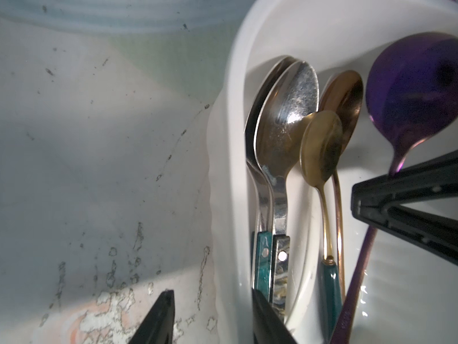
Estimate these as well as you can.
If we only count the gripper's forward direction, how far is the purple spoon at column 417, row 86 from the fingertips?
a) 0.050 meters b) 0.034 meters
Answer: b
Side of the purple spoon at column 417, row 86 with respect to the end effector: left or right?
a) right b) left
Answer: a
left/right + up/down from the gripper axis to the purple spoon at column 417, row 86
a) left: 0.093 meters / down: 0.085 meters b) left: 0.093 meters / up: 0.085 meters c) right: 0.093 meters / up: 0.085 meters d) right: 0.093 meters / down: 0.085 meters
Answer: c
